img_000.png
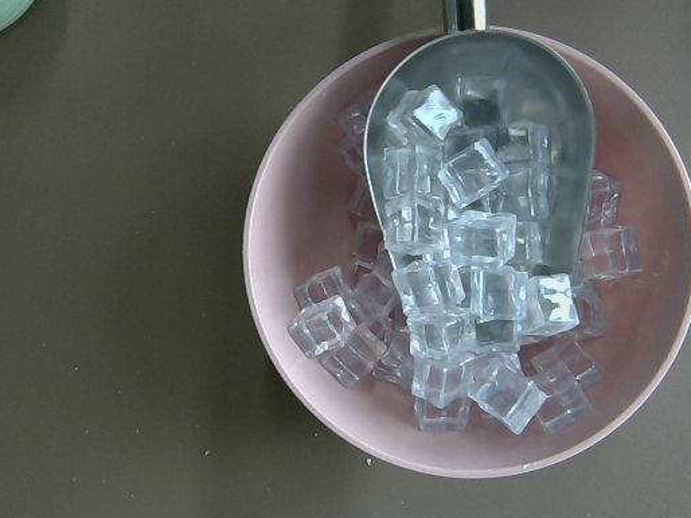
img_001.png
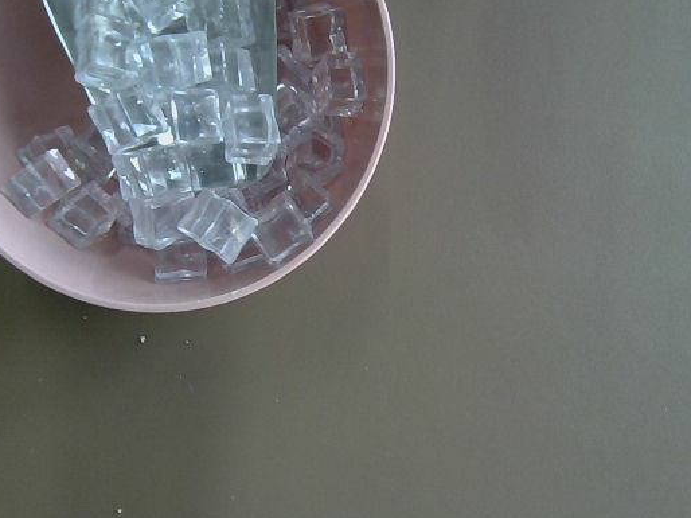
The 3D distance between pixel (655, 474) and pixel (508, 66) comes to 248 mm.
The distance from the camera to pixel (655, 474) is 353 mm.
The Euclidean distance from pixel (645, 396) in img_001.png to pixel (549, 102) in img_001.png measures 177 mm.
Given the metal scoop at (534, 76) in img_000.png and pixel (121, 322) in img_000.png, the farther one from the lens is pixel (121, 322) in img_000.png.
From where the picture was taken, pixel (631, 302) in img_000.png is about 308 mm away.
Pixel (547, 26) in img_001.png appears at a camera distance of 355 mm.
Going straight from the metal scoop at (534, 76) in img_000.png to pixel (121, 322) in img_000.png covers 277 mm.
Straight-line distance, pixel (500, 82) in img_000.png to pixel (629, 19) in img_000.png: 149 mm.
